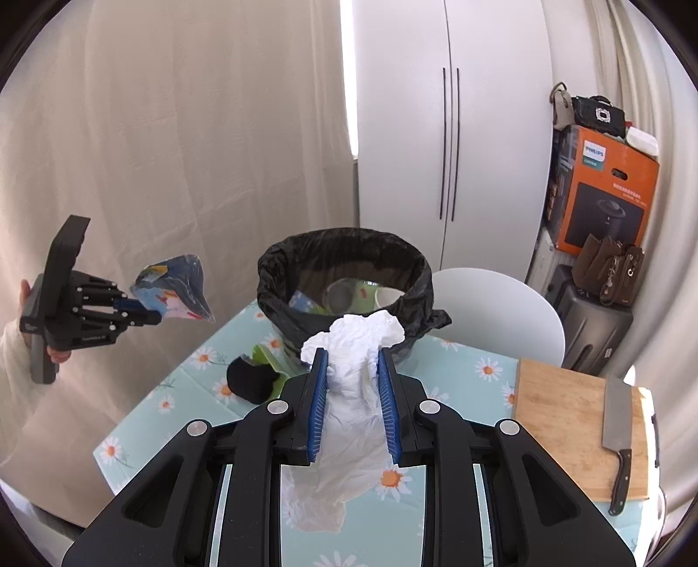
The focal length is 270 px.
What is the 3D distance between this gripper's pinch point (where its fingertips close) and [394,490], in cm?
26.7

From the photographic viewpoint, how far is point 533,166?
922 millimetres

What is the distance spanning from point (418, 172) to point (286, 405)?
1356mm

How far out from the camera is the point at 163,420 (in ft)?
1.138

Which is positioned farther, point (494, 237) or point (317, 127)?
point (494, 237)

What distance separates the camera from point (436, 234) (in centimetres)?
136.0

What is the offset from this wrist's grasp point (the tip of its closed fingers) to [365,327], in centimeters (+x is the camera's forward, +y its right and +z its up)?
(0.4, 0.8, 1.8)

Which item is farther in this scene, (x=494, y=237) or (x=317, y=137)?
(x=494, y=237)

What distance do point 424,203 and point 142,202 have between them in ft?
4.040

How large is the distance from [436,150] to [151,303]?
4.219ft

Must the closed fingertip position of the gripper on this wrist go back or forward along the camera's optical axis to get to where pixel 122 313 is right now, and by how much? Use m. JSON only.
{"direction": "forward", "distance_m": 0.081}

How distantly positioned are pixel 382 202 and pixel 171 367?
126.0cm

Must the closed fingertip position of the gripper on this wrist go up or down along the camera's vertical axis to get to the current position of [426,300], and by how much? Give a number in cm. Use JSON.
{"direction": "up", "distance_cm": 2.4}

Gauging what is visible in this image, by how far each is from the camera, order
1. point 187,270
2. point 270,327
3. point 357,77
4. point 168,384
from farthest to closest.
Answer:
point 357,77, point 270,327, point 168,384, point 187,270

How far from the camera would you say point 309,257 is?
1.537ft

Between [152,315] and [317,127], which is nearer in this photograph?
[152,315]

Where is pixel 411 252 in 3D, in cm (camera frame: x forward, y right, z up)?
(40.8, 9.8, 5.8)

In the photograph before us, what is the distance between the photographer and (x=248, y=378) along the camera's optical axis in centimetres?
36.5

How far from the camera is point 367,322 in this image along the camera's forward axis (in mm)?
137

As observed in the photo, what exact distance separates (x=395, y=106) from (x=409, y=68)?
0.224 meters

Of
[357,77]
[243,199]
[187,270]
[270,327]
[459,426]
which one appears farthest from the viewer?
[357,77]

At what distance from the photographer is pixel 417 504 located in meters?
0.248

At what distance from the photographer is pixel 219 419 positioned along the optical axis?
0.361 metres

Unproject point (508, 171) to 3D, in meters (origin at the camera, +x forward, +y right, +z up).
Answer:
(0.998, 0.747, 0.552)

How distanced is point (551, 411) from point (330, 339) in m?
0.414

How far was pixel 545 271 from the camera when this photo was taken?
3.248ft

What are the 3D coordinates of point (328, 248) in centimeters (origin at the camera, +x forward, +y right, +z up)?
(48.1, -3.6, 7.5)
